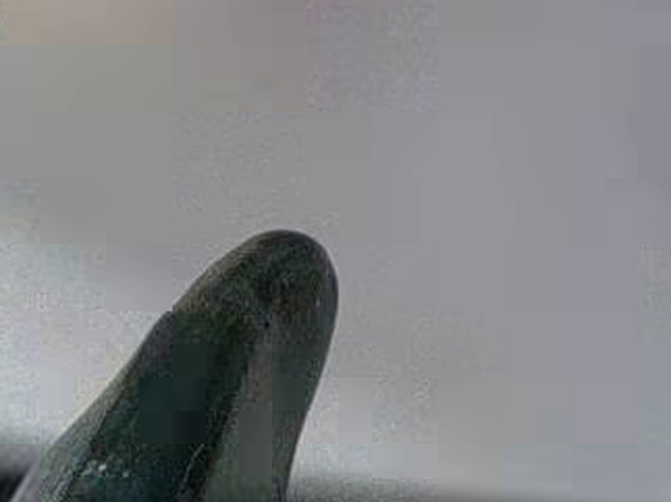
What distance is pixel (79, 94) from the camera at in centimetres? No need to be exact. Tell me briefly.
32 centimeters.

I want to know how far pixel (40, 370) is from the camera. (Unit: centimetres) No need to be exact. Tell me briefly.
21 centimeters, roughly.

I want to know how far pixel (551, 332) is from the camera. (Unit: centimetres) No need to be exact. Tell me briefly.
Looks like 23 centimeters.

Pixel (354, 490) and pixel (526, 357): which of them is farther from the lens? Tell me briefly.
That would be pixel (526, 357).

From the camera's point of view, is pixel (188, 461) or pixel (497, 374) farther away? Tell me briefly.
My answer is pixel (497, 374).

